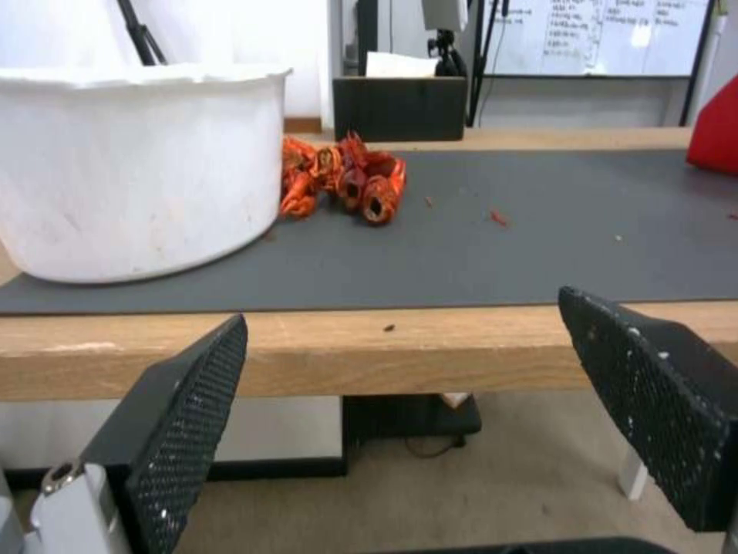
Along the camera's viewing axis, pixel (425, 249) is 26 cm out.
The distance of pixel (441, 314) from pixel (93, 357) is about 17 cm.
Looking at pixel (378, 373) and pixel (375, 449), what sits nearer the lens is pixel (378, 373).
Ranking pixel (270, 235) and pixel (93, 357) by depth, the farther comes out as pixel (270, 235).
From where the picture was taken, pixel (441, 314) is about 20 cm away.
The distance from the camera to pixel (412, 345) is 18 cm.
